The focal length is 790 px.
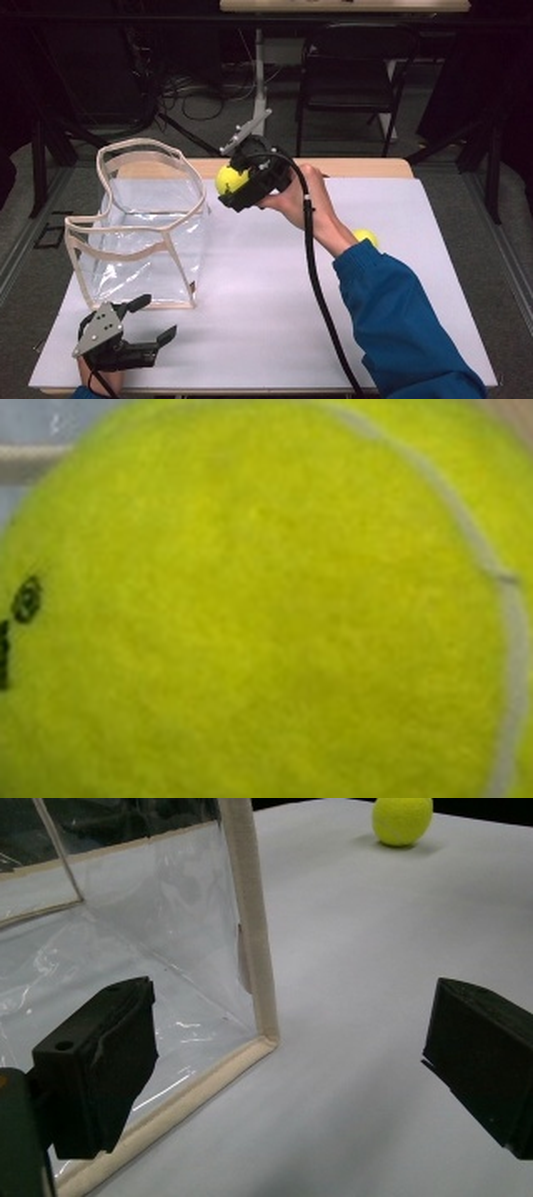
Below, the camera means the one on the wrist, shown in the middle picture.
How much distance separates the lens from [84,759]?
0.210 ft

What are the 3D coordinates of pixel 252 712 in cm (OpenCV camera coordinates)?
(-0.1, 0.9, 6.1)

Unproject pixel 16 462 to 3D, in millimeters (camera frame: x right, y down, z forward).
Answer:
(-43, -23, 132)

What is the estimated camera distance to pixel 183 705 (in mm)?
61

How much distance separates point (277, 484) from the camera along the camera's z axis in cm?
6.4

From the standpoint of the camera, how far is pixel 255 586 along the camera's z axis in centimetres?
6.2

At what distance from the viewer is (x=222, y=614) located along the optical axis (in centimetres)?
6.2

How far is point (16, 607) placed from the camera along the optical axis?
70mm

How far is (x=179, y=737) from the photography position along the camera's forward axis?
0.06m

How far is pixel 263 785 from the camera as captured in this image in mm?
61

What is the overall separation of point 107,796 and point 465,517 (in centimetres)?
3.6

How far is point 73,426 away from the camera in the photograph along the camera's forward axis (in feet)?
1.26

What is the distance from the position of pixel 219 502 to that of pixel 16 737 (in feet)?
0.09

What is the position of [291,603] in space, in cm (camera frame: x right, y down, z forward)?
(0.2, 0.0, 6.2)
